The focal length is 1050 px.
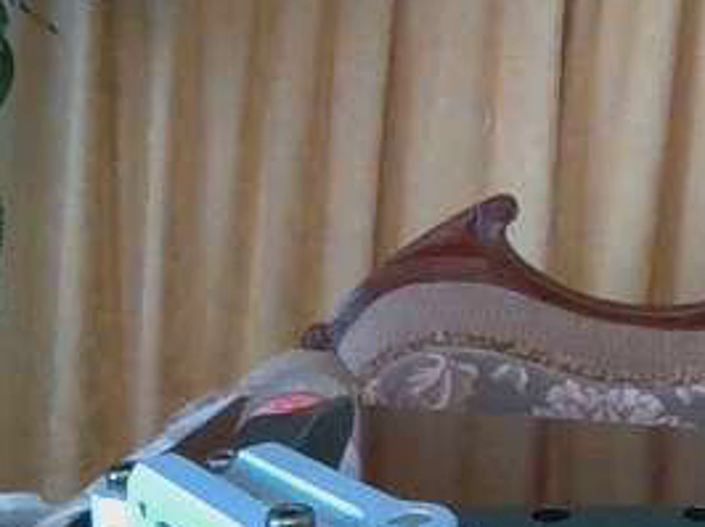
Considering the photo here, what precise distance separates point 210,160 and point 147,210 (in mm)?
182

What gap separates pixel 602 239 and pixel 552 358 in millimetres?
753

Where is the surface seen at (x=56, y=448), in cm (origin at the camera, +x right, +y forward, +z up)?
(-66.6, 262.6, -42.3)

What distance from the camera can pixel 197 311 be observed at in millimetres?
2565

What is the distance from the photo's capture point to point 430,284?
188.6cm

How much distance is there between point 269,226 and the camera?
2.518 metres

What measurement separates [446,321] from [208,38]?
3.418ft

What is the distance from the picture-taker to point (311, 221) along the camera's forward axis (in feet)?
8.220

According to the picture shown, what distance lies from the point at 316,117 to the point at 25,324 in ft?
2.727

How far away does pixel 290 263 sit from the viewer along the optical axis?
8.285ft

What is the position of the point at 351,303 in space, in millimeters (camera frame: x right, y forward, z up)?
(4, 1945, -70)

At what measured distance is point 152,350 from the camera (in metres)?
2.547

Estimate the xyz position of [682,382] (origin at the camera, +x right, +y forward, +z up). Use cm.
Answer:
(53.7, 166.1, -19.7)

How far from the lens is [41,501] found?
260.4 cm

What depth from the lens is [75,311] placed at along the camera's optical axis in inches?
101.63

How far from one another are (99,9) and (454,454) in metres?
2.100

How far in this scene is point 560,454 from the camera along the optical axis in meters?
0.629
